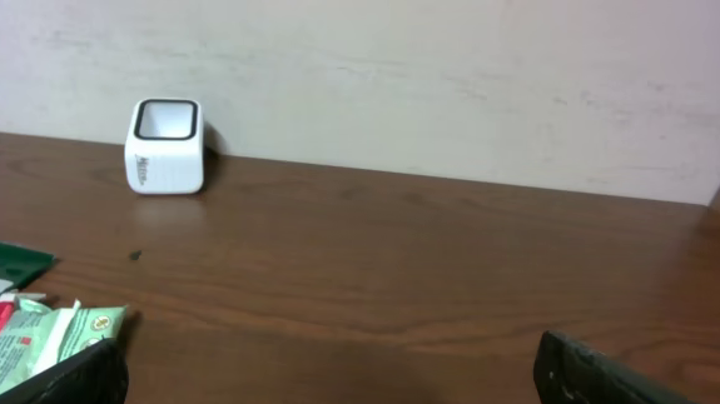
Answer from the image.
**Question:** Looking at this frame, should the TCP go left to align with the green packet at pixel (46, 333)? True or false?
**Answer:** True.

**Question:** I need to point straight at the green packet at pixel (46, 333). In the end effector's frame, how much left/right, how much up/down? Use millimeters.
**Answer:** Left 186 millimeters and down 108 millimeters.

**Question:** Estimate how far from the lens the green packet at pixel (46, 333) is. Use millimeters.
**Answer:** About 269 millimeters.

